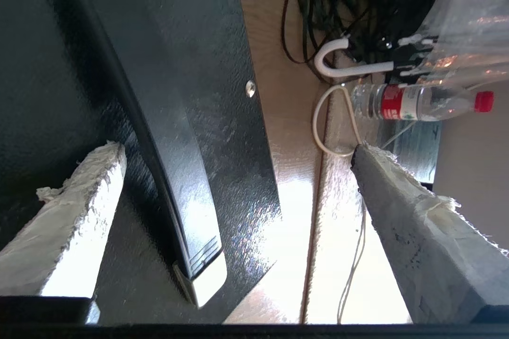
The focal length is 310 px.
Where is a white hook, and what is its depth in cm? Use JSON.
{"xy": [338, 44], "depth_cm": 44.8}
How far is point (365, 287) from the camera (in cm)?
75.3
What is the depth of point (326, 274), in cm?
62.2
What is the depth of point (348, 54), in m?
0.501
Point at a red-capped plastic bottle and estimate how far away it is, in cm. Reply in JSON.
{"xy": [382, 101], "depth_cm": 53.1}
